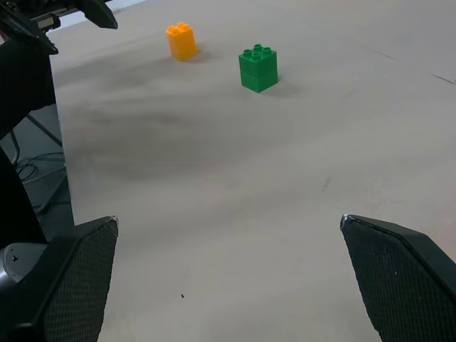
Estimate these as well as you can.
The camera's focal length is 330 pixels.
Distance of the yellow-orange cube near (181, 41) relative to the green cube near (258, 68) (centimeters)?
15.3 centimeters
Check whether the width of the green cube near (258, 68) is under 8 centimeters.
yes
For the green cube near (258, 68) and the yellow-orange cube near (181, 41), which is farther from the camera?
the yellow-orange cube
